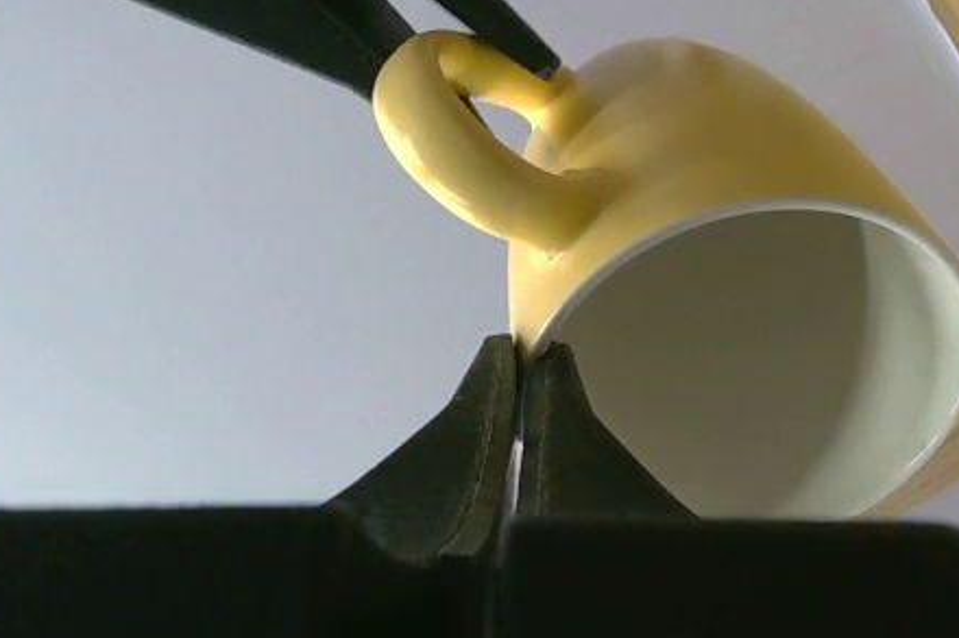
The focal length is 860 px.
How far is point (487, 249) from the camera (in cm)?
61.6
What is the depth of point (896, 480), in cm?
15.7
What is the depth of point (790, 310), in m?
0.175
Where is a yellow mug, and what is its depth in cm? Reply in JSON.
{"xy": [763, 314], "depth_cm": 17.7}
